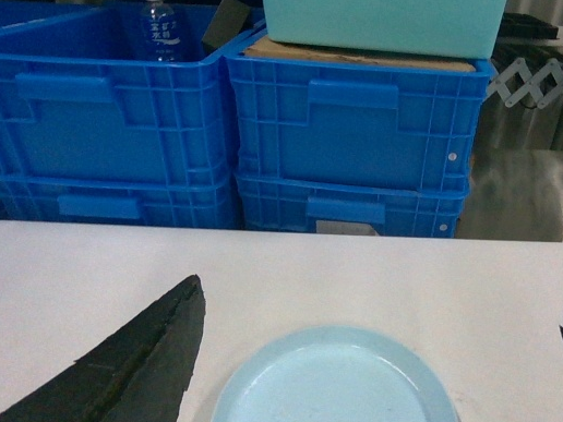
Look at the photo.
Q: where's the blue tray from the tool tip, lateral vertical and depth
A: 1.8 centimeters left, 25.7 centimeters down, 15.6 centimeters forward
